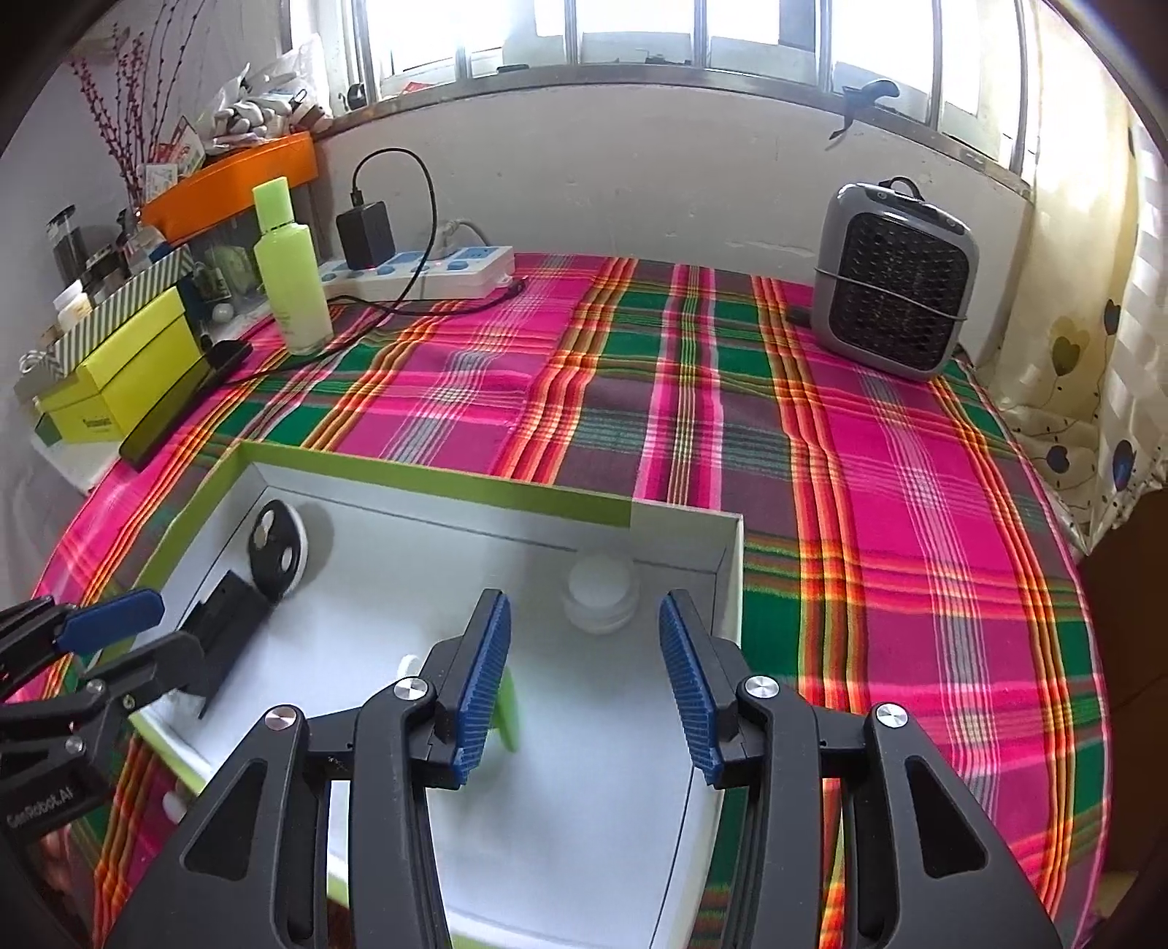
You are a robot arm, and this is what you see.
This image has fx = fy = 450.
What's the distance from my viewpoint to the white jar? Reply in plain English.
The white jar sits about 14.6 cm away.

How wide should I open the fingers to get around the white jar? Reply in plain English.
Somewhere near 2.5 cm.

